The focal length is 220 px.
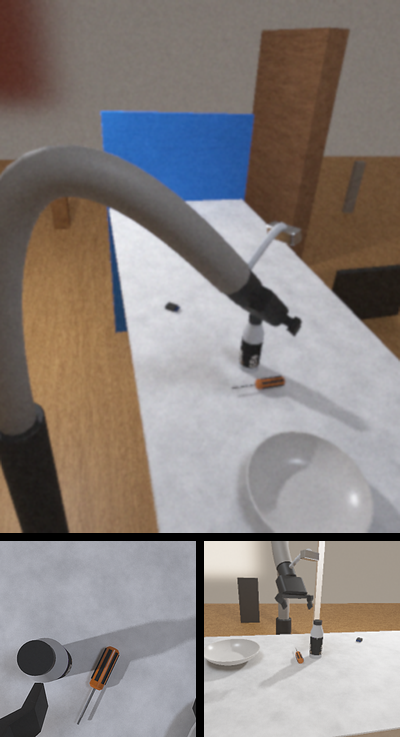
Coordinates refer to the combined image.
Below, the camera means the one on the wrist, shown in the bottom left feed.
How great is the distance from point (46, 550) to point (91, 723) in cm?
26.8

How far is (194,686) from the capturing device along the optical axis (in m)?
0.331

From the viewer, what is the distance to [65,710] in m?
0.316

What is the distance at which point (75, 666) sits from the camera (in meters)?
0.325

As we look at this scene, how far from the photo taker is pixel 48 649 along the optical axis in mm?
190

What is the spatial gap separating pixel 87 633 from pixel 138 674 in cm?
9.9

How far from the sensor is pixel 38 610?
33.3 cm

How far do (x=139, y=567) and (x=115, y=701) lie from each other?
212 millimetres

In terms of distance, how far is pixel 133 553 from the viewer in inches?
13.98

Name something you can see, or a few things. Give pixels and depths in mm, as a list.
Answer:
- screwdriver (102, 672): 305 mm
- bottle (44, 660): 188 mm

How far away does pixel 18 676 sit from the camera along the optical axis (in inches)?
12.55

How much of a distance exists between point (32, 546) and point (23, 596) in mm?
80

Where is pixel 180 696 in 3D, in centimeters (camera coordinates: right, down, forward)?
(12.5, 8.6, 32.7)

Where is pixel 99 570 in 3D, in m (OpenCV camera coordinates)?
(0.002, -0.107, 0.347)

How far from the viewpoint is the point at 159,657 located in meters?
0.334
